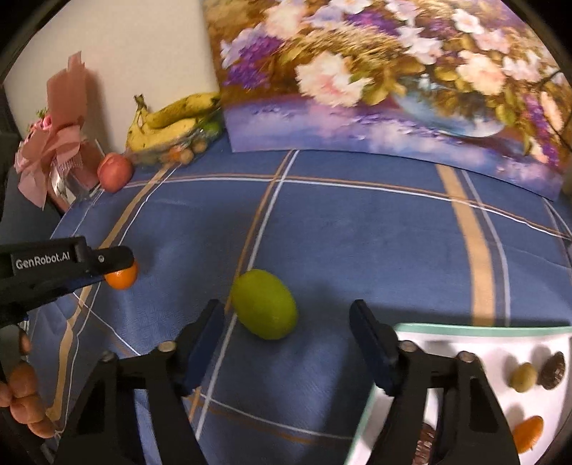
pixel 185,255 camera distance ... 20 centimeters
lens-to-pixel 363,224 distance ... 18 centimeters
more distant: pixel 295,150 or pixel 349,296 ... pixel 295,150
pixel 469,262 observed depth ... 14 centimeters
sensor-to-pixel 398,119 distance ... 20 centimeters
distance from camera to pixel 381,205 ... 19 centimeters
